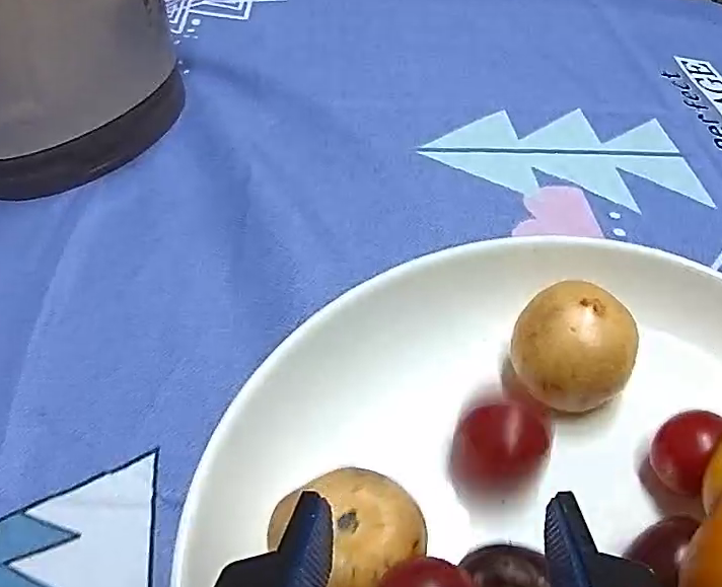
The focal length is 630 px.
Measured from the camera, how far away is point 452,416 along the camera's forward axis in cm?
21.3

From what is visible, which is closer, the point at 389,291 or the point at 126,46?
the point at 389,291

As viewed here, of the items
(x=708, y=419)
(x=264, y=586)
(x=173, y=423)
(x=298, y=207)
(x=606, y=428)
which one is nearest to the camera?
(x=264, y=586)

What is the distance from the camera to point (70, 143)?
321 millimetres

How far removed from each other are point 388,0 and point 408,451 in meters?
0.401

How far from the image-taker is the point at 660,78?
0.404 meters

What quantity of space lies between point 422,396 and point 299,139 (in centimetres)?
18.9

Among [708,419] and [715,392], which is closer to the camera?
[708,419]

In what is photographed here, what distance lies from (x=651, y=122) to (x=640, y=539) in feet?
0.984

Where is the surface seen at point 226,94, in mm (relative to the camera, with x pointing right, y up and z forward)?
(-89, 129, 386)

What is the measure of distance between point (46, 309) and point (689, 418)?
27.6 cm

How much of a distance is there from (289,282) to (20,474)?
141 millimetres

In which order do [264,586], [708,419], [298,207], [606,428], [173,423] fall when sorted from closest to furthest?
[264,586]
[708,419]
[606,428]
[173,423]
[298,207]

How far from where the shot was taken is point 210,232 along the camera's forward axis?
0.981ft

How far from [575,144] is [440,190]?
0.096 m

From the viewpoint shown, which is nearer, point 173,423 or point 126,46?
point 173,423

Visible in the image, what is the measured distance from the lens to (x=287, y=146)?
0.342 metres

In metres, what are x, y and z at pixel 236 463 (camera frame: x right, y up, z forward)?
(-0.038, -0.050, 0.179)

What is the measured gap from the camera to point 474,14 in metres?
0.463

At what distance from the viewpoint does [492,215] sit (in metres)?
0.298

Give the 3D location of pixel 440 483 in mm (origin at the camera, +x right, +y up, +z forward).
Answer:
(26, -62, 198)

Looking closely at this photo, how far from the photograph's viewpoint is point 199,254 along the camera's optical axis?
0.947 ft

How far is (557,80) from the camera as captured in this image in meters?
0.394
